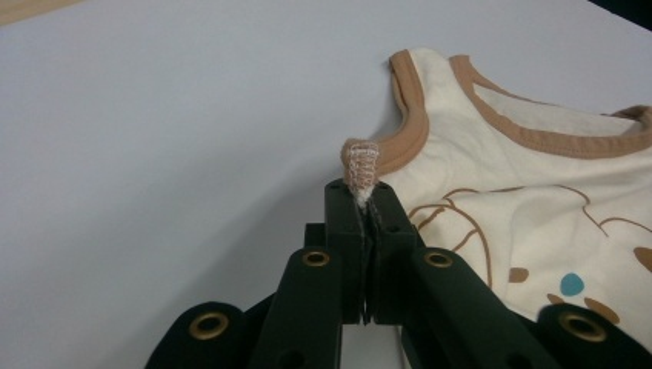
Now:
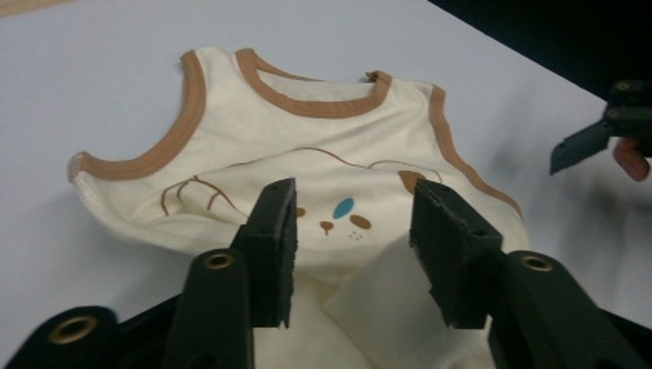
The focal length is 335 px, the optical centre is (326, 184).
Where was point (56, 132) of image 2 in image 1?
[88, 193]
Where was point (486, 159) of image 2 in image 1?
out of view
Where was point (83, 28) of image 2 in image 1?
[118, 32]
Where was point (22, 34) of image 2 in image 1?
[43, 48]
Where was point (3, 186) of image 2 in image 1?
[18, 290]
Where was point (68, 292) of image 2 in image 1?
out of view
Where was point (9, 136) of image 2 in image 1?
[27, 204]
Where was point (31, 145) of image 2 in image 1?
[56, 216]
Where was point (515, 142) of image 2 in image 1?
out of view
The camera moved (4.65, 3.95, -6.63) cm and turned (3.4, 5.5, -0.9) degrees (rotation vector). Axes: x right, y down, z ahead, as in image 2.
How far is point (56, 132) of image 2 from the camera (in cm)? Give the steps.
Match in image 1: (88, 193)
Lens distortion: small
Without the rotation = (88, 193) rotated by (-3.4, -5.5, 0.9) degrees = (35, 210)
Disparity in y = 210 - 132 = 78 px
Pixels from centre = 210 - 184 = 26 px
Depth = (focal length · move down - pixels from centre · move ahead) / disparity = (335 · 3.95 - 26 · (-6.63)) / 78 = (1323.25 - (-172.38)) / 78 = 1495.63 / 78 = 19.2 cm
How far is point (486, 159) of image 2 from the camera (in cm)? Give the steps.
Match in image 1: out of view, so can't triangulate
Depth ≈ 27.1 cm
